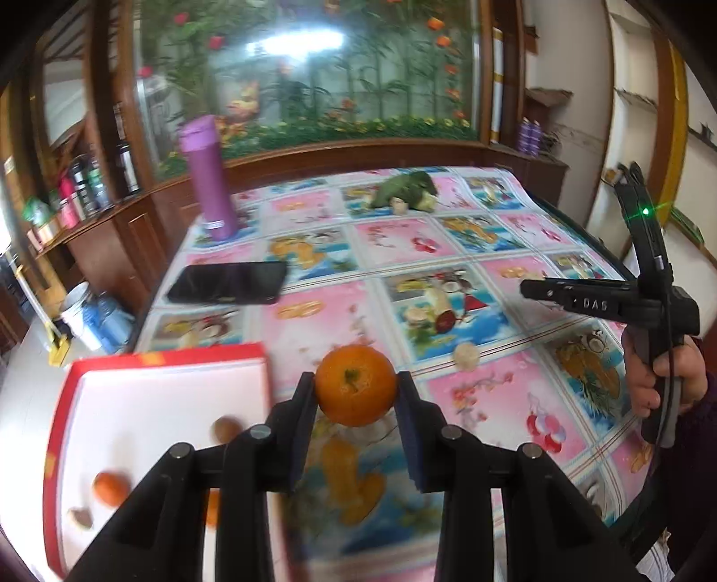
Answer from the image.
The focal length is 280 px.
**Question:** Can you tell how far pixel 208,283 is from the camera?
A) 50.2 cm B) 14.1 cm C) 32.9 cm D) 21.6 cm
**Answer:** C

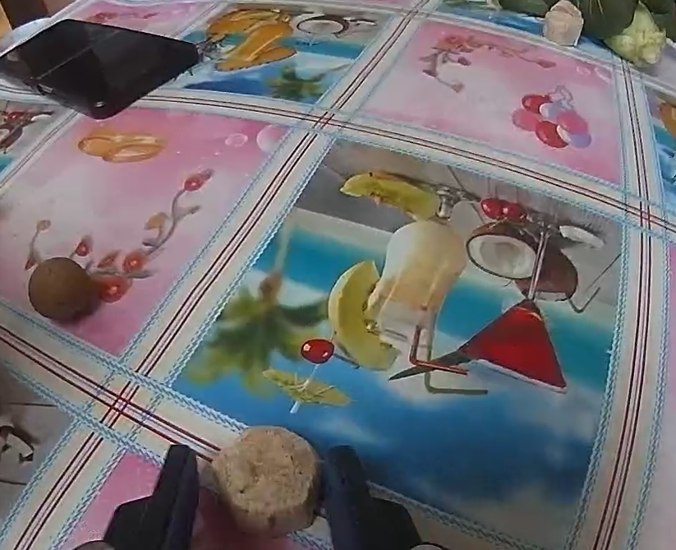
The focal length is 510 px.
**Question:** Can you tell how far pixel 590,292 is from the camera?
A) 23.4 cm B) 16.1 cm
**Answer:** B

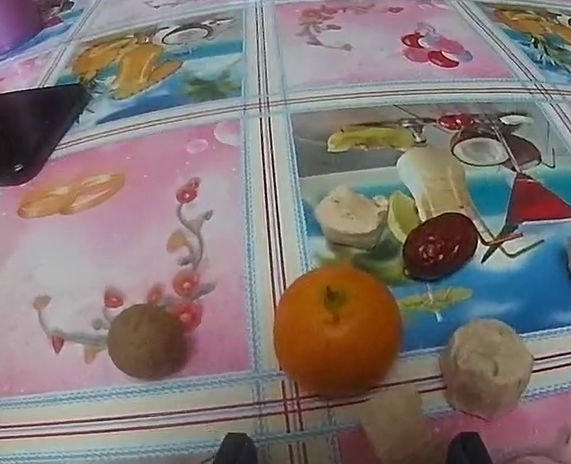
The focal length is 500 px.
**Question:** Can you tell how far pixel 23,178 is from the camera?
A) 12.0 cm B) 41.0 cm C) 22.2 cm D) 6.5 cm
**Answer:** C

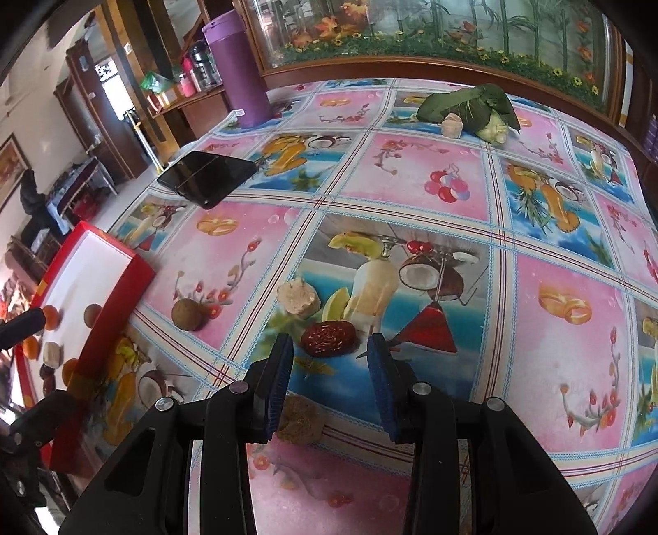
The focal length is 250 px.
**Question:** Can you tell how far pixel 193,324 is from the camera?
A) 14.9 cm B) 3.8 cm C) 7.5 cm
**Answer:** A

